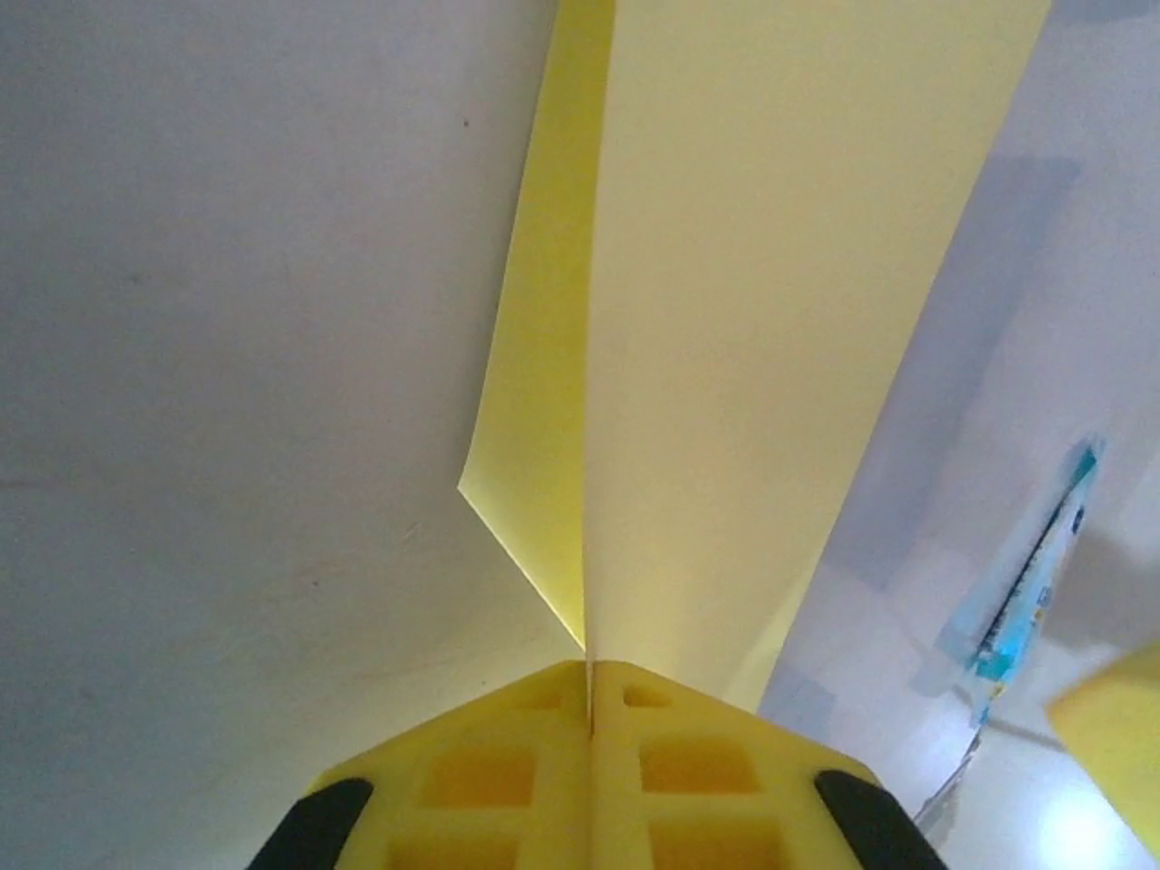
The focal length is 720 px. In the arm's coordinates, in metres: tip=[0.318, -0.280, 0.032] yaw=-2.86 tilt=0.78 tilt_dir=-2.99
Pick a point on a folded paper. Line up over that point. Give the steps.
Folded paper: at (760, 328)
Spot straight below the gripper: (534, 651)
Offset right in the picture ≈ 0.044 m
Offset up in the picture ≈ 0.036 m
Picture right, in the arm's axes = (cos(yaw), sin(yaw)) = (cos(-2.86), sin(-2.86)) = (-0.961, -0.278)
Picture up, in the arm's axes = (-sin(yaw), cos(yaw)) = (0.278, -0.961)
Move = offset right × picture right + offset up × picture up = 0.044 × (-0.961, -0.278) + 0.036 × (0.278, -0.961) = (-0.032, -0.047) m
New position = tip + move = (0.318, -0.280) + (-0.032, -0.047) = (0.286, -0.327) m
Length of the move = √((-0.032)² + (-0.047)²) = 0.057 m
Lined up before the move (within 0.02 m)? 0.057 ≥ 0.02, so no
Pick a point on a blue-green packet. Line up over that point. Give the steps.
Blue-green packet: at (1024, 582)
Spot straight below the gripper: (534, 651)
Offset right in the picture ≈ 0.334 m
Offset up in the picture ≈ -0.199 m, after correcting for the viewing angle (in raw pixels, the point is above the landing spot)
Picture right, in the arm's axes = (cos(yaw), sin(yaw)) = (cos(-2.86), sin(-2.86)) = (-0.961, -0.278)
Picture up, in the arm's axes = (-sin(yaw), cos(yaw)) = (0.278, -0.961)
Move = offset right × picture right + offset up × picture up = 0.334 × (-0.961, -0.278) + (-0.199) × (0.278, -0.961) = (-0.376, 0.098) m
New position = tip + move = (0.318, -0.280) + (-0.376, 0.098) = (-0.058, -0.182) m
Length of the move = √((-0.376)² + 0.098²) = 0.389 m
Lined up before the move (within 0.02 m)? 0.389 ≥ 0.02, so no
